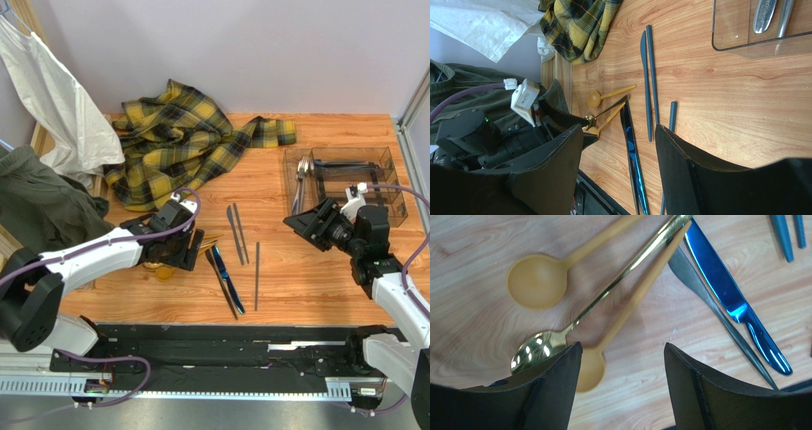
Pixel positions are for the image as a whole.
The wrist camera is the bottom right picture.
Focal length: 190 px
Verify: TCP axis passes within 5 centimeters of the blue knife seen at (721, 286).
No
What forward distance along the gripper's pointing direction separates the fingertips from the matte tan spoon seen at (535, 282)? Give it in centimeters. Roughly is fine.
4 centimeters
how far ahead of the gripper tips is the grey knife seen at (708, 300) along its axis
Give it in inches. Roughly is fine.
2 inches
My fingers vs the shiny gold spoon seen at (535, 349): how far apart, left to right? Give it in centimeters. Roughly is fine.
Left by 8 centimeters
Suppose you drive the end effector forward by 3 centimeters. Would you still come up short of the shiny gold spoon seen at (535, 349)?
No
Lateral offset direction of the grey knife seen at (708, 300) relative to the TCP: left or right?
Right
